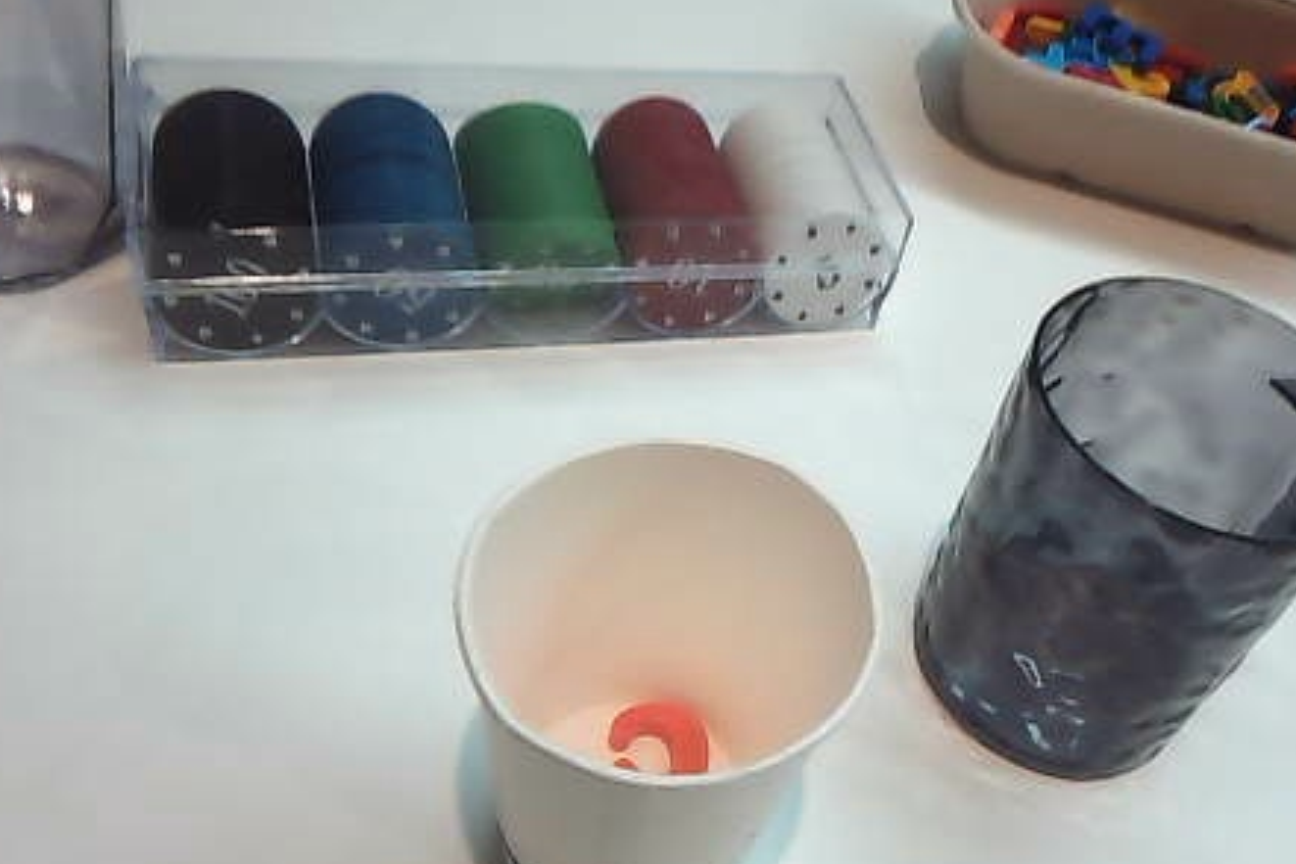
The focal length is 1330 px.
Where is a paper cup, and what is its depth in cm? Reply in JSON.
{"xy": [662, 571], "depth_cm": 27.3}
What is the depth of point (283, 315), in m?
0.35
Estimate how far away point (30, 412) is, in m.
0.33
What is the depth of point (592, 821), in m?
0.22
